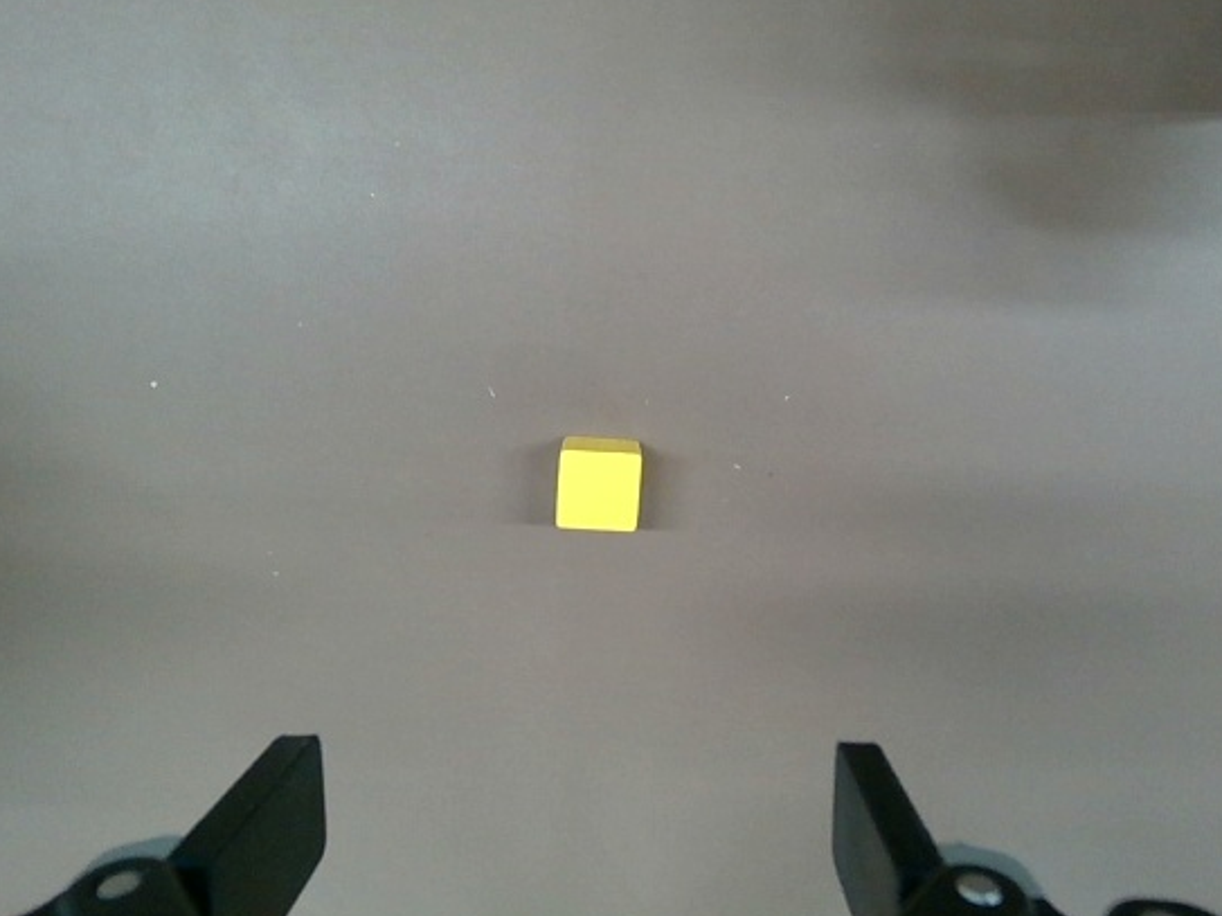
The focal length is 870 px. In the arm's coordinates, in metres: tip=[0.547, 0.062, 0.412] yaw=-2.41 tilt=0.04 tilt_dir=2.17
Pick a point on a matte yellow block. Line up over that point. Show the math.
Matte yellow block: pixel (601, 471)
Going straight down, the gripper lands at: (625, 443)
Gap right in the picture ~ -0.013 m
Gap up in the picture ~ -0.013 m
Picture right, in the arm's axes = (cos(yaw), sin(yaw)) = (cos(-2.41), sin(-2.41)) = (-0.744, -0.668)
Picture up, in the arm's axes = (-sin(yaw), cos(yaw)) = (0.668, -0.744)
Move = gap right * picture right + gap up * picture up = -0.013 * (-0.744, -0.668) + (-0.013) * (0.668, -0.744) = (0.001, 0.018) m
Goal = tip + move = (0.547, 0.062) + (0.001, 0.018) = (0.548, 0.080) m
Length of the move = sqrt(0.001**2 + 0.018**2) = 0.018 m
Lined up to begin with (within 0.02 m)? 0.018 < 0.02, so yes
